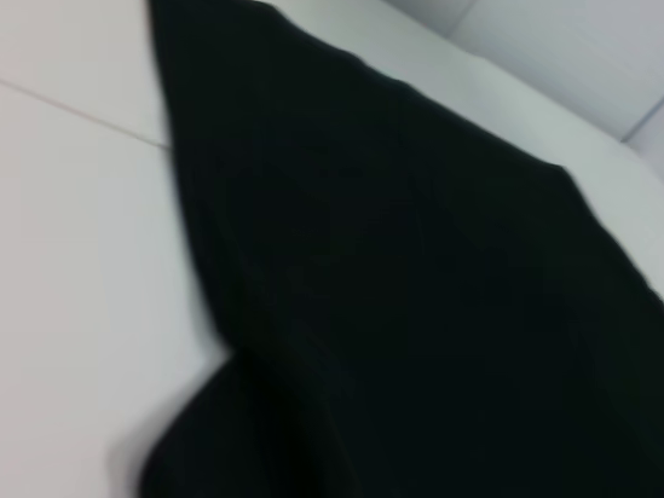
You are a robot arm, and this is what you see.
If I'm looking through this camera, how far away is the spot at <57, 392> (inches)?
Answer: Approximately 9.7 inches.
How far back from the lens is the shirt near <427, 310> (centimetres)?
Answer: Depth: 43.5 centimetres.
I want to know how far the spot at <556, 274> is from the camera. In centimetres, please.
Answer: The depth is 60.9 centimetres.
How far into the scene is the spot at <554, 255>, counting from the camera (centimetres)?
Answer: The spot at <554, 255> sits about 63.7 centimetres away.
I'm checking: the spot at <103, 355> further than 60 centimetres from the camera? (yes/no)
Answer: no
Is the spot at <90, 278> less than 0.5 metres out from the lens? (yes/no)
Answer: yes
